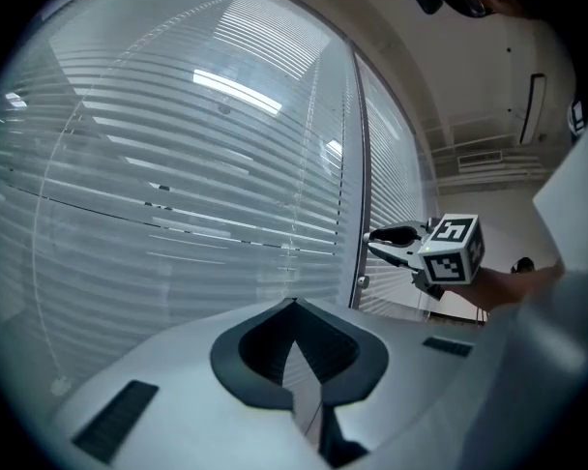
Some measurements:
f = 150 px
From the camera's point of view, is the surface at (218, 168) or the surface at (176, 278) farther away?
the surface at (218, 168)
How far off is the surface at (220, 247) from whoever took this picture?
168 millimetres
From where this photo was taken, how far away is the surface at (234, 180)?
175 millimetres
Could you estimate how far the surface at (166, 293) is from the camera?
132 millimetres
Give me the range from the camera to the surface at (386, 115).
483 millimetres
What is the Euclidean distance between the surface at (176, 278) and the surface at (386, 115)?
885 millimetres
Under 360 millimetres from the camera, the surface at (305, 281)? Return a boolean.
true
